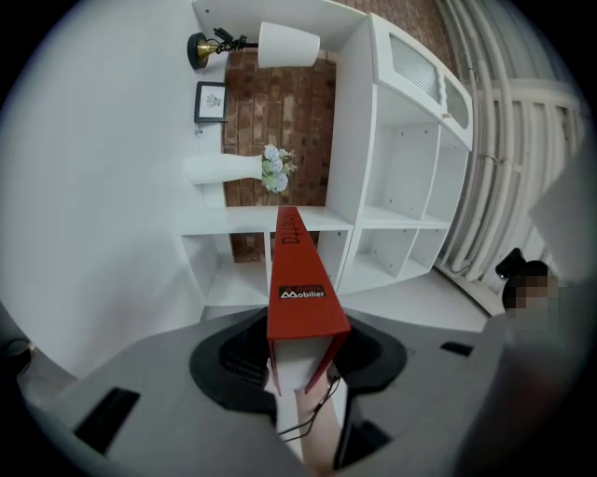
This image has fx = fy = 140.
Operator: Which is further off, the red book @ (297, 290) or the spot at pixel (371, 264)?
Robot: the spot at pixel (371, 264)
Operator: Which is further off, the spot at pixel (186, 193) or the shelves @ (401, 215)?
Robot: the shelves @ (401, 215)
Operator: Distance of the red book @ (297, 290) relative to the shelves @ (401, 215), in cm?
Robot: 60.4 centimetres
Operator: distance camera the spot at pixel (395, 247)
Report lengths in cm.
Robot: 58.3 centimetres
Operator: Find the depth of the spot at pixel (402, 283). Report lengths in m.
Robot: 1.014 metres
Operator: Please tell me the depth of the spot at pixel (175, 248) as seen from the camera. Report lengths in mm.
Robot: 304 millimetres
